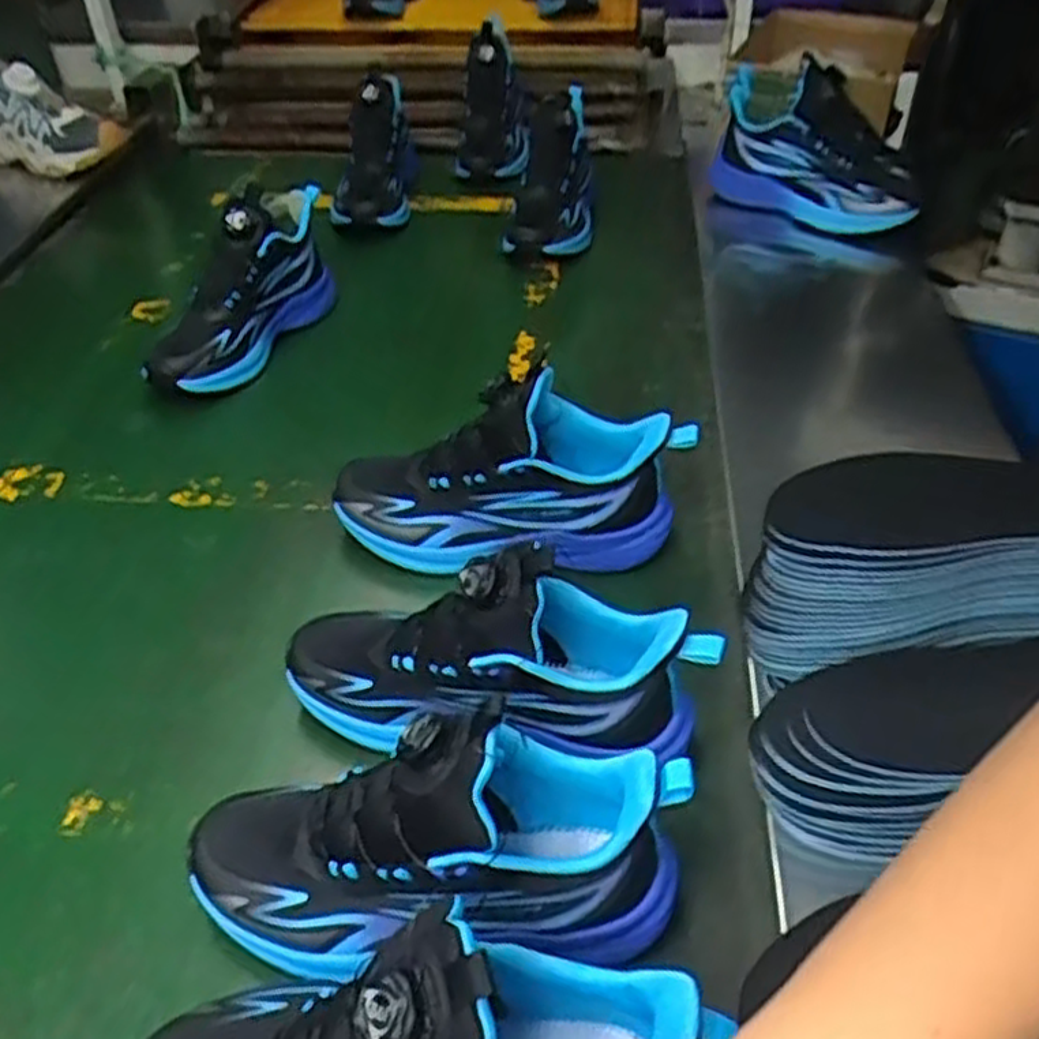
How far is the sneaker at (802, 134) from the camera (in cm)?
103.8
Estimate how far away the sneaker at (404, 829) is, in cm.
48.6
